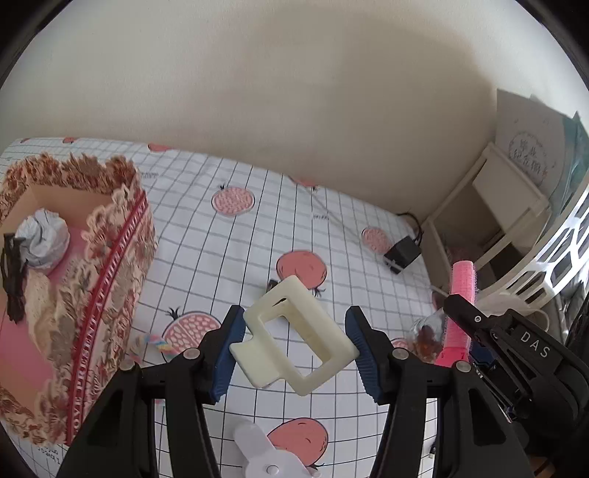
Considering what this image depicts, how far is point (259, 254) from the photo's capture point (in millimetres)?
288

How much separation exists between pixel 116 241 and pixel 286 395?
0.21 metres

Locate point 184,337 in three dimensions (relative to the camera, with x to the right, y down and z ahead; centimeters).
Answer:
(-10.9, 8.5, 19.6)

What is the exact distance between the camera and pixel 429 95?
0.30 metres

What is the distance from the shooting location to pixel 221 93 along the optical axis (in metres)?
0.33

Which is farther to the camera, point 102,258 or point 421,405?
point 102,258

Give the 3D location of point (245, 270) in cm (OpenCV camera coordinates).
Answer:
(-5.7, 2.2, 26.7)

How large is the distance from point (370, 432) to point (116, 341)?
0.28m

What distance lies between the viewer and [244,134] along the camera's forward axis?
0.40 metres

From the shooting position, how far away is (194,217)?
0.28m

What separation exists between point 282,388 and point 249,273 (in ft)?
0.45

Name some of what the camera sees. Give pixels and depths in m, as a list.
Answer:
- checked tablecloth (236,254): 0.276 m

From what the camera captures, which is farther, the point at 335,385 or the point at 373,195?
the point at 373,195

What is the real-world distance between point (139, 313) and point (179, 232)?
11.6 centimetres

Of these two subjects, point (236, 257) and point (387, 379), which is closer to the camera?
point (387, 379)

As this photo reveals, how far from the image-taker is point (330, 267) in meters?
0.32

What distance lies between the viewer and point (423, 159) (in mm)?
412

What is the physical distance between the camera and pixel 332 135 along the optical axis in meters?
0.40
